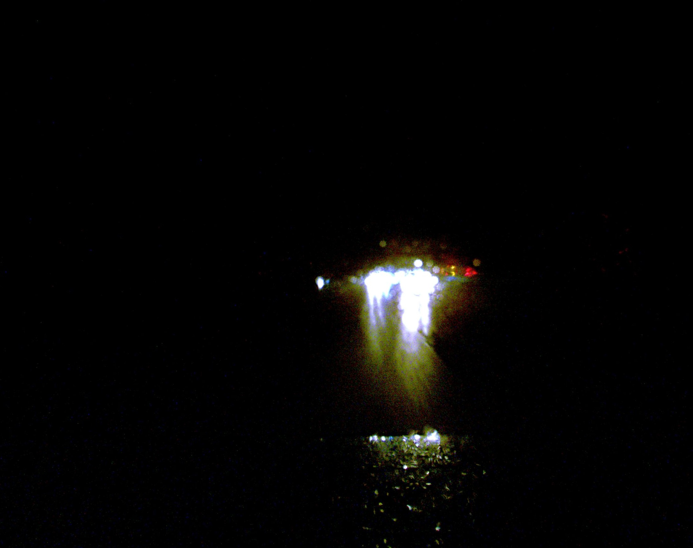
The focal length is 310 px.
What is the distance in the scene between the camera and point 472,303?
51.4 ft

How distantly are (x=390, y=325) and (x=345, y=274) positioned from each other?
140 feet

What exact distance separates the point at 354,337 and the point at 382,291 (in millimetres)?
19272

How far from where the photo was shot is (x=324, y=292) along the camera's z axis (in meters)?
27.3

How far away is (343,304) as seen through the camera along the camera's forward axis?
16829 mm

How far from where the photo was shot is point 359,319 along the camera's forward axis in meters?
11.3

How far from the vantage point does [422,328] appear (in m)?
8.98

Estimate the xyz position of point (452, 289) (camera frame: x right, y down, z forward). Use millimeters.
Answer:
(9207, 1362, 26867)

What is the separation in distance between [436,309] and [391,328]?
15.3 ft

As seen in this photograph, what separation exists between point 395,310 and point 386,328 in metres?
4.29

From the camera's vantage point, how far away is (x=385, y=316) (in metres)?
12.0

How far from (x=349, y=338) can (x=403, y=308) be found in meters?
6.86

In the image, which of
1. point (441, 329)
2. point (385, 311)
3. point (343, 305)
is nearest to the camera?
point (441, 329)

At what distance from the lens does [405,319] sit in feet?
36.2

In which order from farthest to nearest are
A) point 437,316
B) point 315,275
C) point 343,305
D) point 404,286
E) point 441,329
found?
point 315,275
point 404,286
point 343,305
point 437,316
point 441,329

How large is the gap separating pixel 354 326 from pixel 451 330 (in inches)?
114

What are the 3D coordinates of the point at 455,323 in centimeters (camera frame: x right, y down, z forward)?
(349, 156, 984)

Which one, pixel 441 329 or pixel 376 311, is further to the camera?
pixel 376 311

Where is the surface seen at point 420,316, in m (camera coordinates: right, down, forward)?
(2.75, 1.58, 11.54)

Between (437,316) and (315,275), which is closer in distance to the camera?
(437,316)

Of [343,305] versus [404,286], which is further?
[404,286]

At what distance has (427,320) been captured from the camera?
10559 millimetres

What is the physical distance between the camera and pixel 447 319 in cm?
1047
